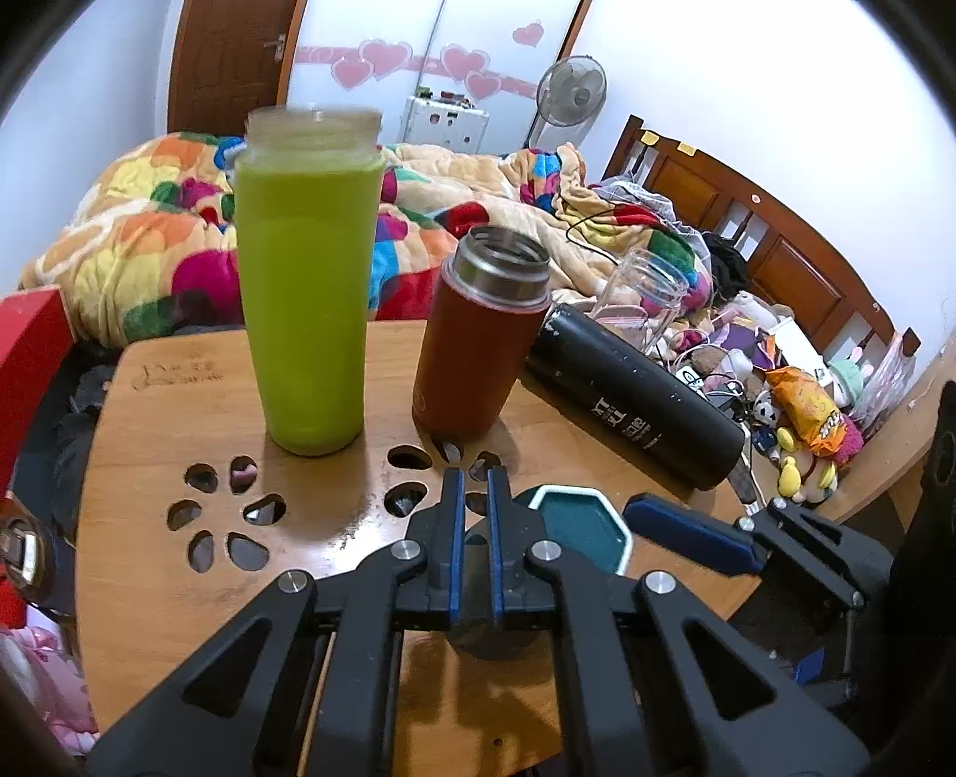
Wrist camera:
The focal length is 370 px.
1. Next: the brown bottle near (489,303) or the lime-green bottle near (306,181), which is closer to the camera?
lime-green bottle
2. Tell me how wide the brown bottle near (489,303) is. In millimeters, please. Leave out the unit.
56
